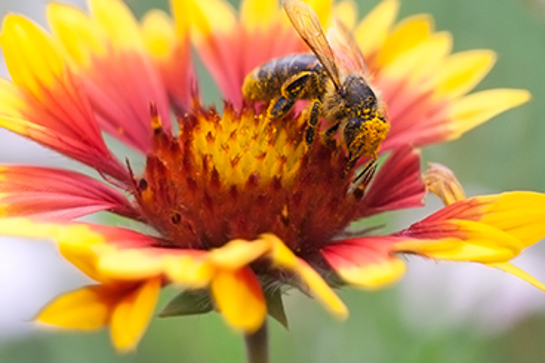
In the real world, how long is the flower center disc, in metres? Tell me briefly. Answer: 0.019 m.
How far off is the bee at (325, 89) from the flower center disc at (243, 182), in metres? Tell me briefly. Answer: Straight line: 0.013 m.
